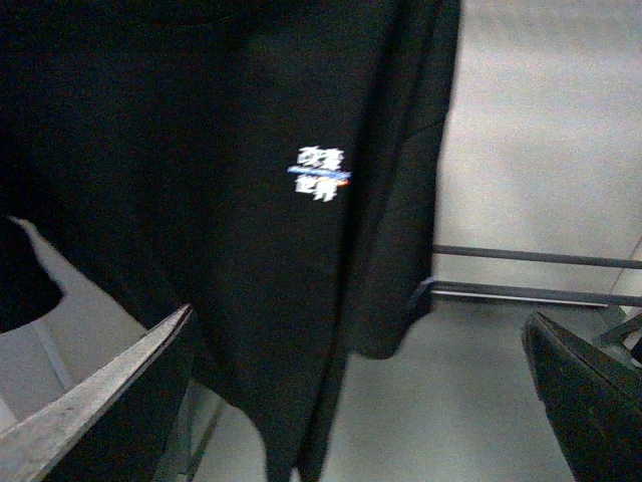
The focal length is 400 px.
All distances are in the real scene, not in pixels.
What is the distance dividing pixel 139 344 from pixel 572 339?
91mm

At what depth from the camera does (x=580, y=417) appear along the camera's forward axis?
3.19 inches

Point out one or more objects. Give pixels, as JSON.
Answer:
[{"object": "sleeve", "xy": [401, 251]}, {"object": "black T-shirt", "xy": [201, 152]}]

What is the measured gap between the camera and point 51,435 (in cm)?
6.0

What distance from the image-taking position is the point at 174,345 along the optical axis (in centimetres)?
8.4

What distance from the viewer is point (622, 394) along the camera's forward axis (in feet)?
0.235

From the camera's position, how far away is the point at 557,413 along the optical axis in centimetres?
8.8

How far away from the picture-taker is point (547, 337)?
9.1 centimetres

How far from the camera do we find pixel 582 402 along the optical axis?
0.080 m

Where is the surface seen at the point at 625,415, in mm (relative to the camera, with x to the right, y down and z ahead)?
(54, 30, 71)

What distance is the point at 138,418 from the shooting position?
7.4 centimetres

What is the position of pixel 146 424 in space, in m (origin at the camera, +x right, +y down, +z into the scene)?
(-0.034, 0.035, 0.078)
